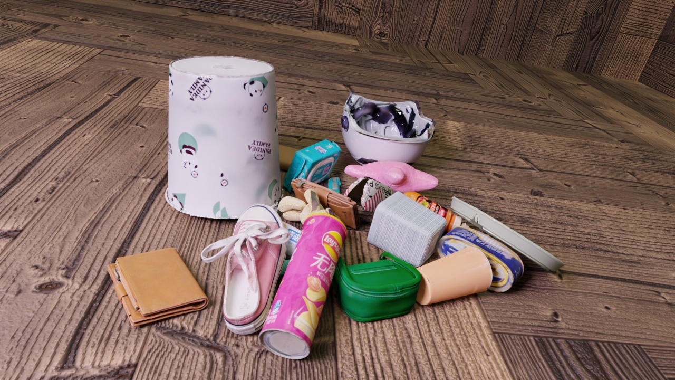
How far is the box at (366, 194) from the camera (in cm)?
95.9
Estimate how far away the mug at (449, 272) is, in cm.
79.7
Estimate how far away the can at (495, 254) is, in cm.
86.0
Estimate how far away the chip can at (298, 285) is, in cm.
68.9
